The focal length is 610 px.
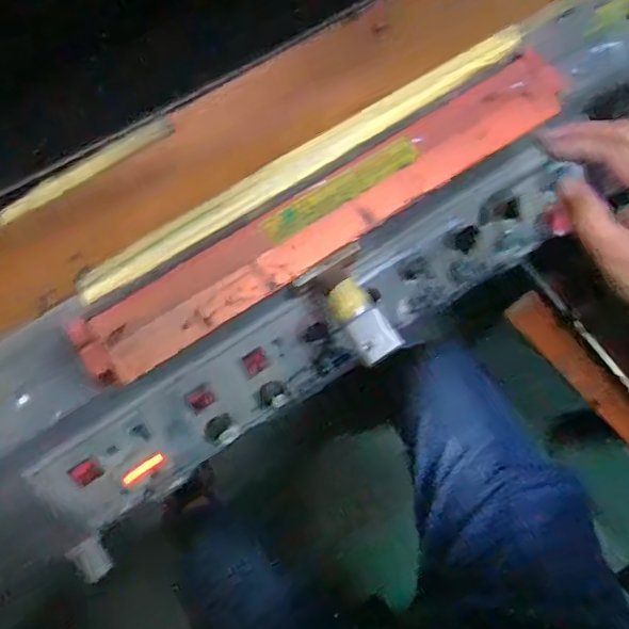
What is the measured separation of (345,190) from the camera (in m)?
0.43

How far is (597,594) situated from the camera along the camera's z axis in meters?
0.60

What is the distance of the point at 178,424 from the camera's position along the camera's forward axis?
564 mm

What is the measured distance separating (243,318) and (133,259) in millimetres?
154

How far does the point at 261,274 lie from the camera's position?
41.8 centimetres

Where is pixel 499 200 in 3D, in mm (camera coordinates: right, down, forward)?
(176, -108, 580)

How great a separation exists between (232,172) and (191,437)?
9.81 inches

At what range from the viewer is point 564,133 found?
1.215 ft

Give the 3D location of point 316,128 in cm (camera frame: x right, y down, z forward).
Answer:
(0.1, -15.0, 49.1)

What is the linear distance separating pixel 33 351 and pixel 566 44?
1.905 ft

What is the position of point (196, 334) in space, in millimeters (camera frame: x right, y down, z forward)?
(-78, 13, 407)

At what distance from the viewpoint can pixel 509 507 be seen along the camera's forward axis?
2.162ft

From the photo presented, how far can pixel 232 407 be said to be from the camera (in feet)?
1.95

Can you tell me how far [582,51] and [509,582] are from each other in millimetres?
552

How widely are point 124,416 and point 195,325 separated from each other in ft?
0.60

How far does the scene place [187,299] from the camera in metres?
0.41

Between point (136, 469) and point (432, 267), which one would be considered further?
point (432, 267)

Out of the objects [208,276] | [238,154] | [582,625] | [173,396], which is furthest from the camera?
[582,625]

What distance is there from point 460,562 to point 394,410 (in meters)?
0.18

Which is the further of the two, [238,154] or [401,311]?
[401,311]

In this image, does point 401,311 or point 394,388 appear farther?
point 394,388

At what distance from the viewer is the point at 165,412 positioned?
55.3 cm

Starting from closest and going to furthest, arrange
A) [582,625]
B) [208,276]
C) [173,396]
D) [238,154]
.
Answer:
1. [208,276]
2. [238,154]
3. [173,396]
4. [582,625]
